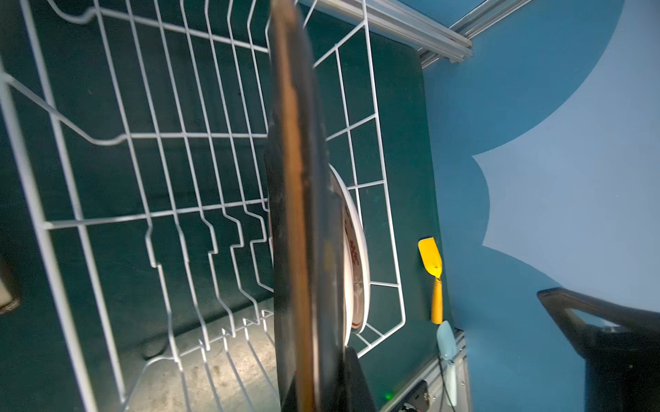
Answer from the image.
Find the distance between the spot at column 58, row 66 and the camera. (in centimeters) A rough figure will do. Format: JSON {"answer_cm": 22}
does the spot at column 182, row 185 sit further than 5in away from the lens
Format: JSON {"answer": true}
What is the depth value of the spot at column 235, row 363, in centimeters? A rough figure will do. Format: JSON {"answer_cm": 31}
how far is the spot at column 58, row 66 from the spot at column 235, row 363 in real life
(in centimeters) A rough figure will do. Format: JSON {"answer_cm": 35}
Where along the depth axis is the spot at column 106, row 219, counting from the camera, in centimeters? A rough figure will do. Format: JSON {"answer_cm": 24}
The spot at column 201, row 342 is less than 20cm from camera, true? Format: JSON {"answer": false}
